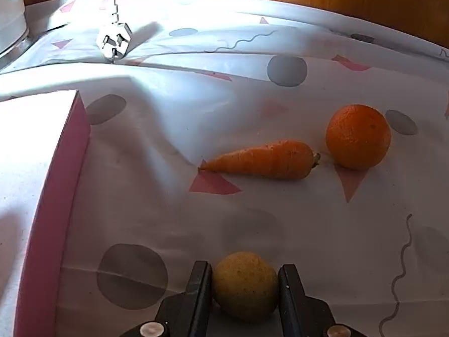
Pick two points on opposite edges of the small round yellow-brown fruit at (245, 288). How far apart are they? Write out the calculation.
Actual size ≈ 2.7 cm
Edges: (245, 251), (245, 322)
Apparent size = 322 - 251 = 71 px
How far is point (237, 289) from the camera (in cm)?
10.6
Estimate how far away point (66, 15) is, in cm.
29.3
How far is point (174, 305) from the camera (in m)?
0.09
